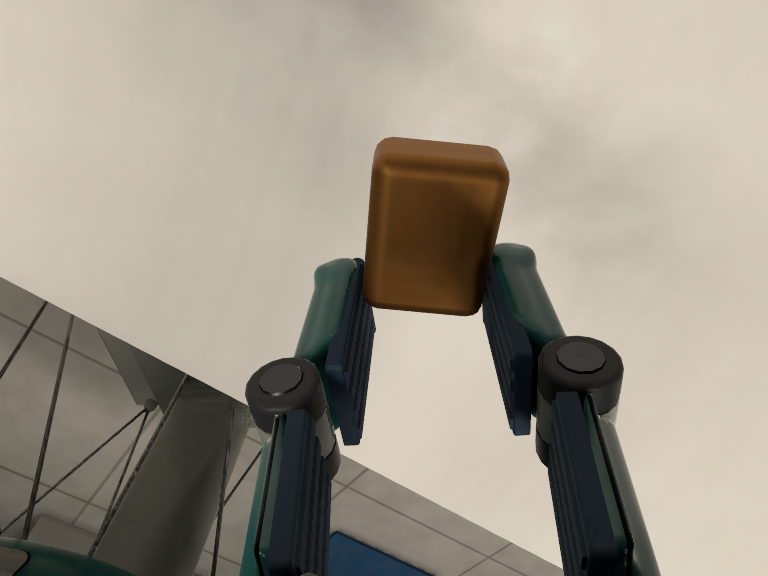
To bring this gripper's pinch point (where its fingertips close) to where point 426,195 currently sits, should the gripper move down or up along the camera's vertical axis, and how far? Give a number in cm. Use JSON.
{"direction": "up", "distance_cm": 2.8}

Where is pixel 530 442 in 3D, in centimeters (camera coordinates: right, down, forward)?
(11.5, 12.2, 42.0)

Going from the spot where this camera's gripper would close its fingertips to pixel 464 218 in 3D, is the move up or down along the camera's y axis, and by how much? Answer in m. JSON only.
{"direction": "up", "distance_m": 0.023}

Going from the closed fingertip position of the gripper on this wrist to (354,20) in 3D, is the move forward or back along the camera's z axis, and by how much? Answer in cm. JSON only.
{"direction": "forward", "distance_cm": 12.6}

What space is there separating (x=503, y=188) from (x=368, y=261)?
0.114 ft

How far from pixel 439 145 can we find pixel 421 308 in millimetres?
39

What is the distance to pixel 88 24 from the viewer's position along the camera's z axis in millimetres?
265

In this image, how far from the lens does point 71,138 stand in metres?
0.297

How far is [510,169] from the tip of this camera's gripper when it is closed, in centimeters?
19.0

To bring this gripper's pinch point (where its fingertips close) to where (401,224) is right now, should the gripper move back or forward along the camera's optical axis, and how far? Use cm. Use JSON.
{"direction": "back", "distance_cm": 1.8}

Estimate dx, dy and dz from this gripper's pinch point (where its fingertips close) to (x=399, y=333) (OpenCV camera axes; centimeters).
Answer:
(0.0, 2.3, 22.9)

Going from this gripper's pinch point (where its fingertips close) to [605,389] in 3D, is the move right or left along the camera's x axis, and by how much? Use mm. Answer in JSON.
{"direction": "right", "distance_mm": 28}

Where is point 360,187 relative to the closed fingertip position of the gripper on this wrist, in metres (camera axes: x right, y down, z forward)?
(-0.025, -0.066, 0.172)

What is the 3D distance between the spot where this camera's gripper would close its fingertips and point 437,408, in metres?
0.281

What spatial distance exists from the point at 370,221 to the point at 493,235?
0.028 m

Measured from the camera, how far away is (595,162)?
29.7 centimetres

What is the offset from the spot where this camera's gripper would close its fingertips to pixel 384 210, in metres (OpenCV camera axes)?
(-0.011, -0.025, -0.019)

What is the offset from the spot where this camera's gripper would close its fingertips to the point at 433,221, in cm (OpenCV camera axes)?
(0.0, -2.3, -1.8)

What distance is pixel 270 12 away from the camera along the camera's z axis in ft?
0.854

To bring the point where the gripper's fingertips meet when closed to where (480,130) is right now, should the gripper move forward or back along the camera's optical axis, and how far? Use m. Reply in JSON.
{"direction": "forward", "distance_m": 0.153}
